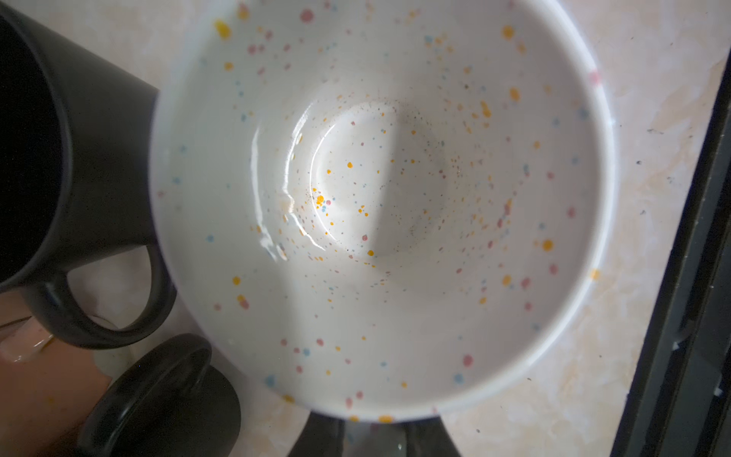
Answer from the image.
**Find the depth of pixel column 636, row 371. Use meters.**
0.163 m.

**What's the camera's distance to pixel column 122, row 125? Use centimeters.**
Somewhere near 9.4 cm.

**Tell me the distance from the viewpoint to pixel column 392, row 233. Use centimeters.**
13.8 cm, roughly.

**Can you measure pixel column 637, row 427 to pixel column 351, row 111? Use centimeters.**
That's roughly 25.9 cm.

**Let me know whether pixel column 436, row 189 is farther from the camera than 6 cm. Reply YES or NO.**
YES

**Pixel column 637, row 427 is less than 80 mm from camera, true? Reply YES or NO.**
NO

